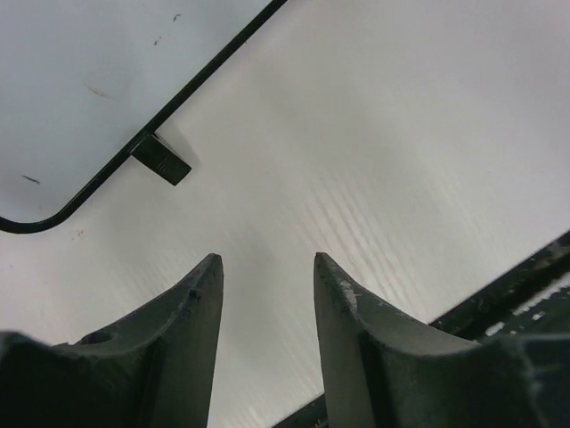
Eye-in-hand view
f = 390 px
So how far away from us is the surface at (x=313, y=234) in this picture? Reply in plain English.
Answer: The range from the camera to the surface at (x=313, y=234) is 213 millimetres.
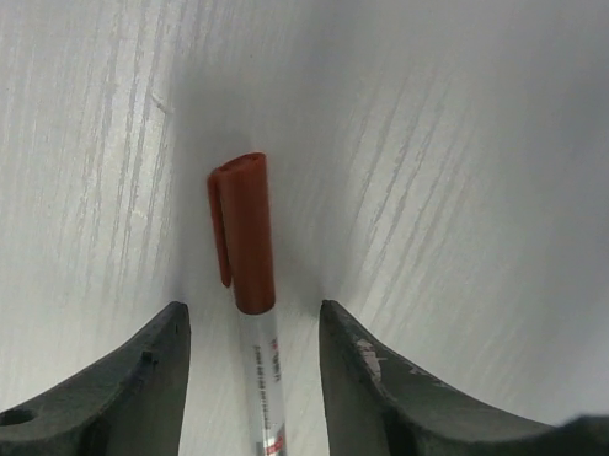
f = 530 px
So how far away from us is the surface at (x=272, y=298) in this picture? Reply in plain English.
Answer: The range from the camera to the surface at (x=272, y=298) is 146 millimetres.
